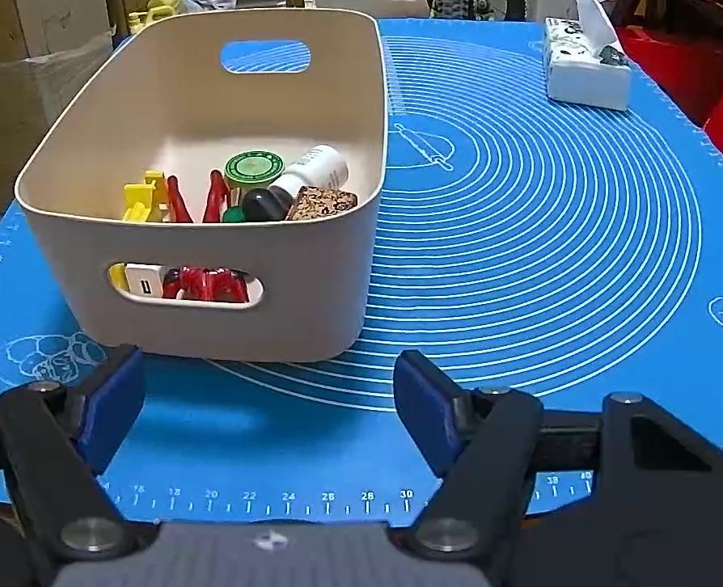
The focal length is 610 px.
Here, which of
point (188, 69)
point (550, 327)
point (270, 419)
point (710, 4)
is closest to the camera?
point (270, 419)

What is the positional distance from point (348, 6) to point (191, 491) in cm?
216.5

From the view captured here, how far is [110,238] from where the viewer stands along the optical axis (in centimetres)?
27.6

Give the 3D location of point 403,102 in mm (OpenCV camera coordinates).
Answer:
(46, -196, 603)

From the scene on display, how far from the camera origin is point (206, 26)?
48.1 cm

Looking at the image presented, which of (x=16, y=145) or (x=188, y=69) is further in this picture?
(x=16, y=145)

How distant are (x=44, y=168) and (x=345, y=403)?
22.4cm

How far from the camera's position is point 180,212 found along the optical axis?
0.428 m

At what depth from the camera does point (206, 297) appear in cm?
37.2

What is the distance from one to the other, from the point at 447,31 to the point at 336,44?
1.068 ft

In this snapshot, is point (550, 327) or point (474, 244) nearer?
point (550, 327)

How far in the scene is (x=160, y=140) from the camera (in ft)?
1.677

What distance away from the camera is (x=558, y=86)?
594mm

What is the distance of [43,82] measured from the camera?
990 millimetres

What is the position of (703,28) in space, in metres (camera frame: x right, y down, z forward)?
(0.851, -0.590, 1.182)

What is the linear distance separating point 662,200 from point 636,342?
7.00 inches

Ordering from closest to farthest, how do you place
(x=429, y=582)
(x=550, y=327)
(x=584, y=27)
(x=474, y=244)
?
1. (x=429, y=582)
2. (x=550, y=327)
3. (x=474, y=244)
4. (x=584, y=27)

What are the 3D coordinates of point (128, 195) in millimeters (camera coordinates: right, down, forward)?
(-168, -70, 411)

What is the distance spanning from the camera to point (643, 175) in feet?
1.677

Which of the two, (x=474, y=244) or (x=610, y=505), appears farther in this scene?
(x=474, y=244)

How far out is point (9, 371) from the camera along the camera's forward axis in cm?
34.2

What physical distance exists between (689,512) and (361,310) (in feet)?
0.913

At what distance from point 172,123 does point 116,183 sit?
12.5cm
